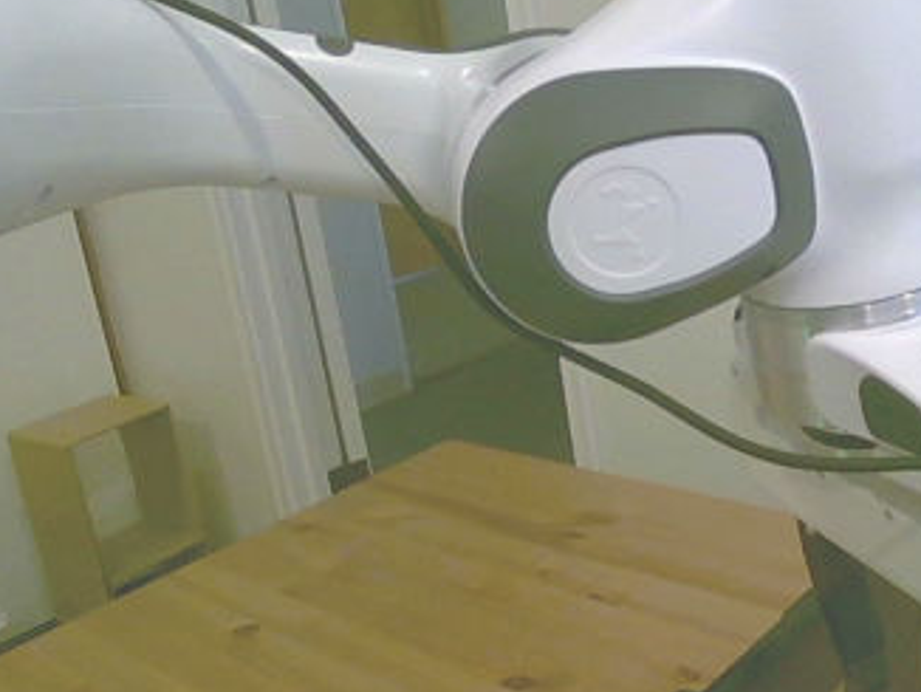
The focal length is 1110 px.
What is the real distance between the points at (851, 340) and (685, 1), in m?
0.123
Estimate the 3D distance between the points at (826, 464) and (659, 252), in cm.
15.1
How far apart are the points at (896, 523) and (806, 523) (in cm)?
9.1
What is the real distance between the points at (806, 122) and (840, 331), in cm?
7.2
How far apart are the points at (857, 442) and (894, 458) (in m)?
0.028
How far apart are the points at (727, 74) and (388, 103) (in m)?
0.155
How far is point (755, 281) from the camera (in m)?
0.353
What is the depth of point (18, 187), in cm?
33.4
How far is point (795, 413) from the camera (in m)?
0.398
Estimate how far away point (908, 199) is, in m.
0.361
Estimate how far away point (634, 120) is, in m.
0.321
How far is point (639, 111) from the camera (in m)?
0.323
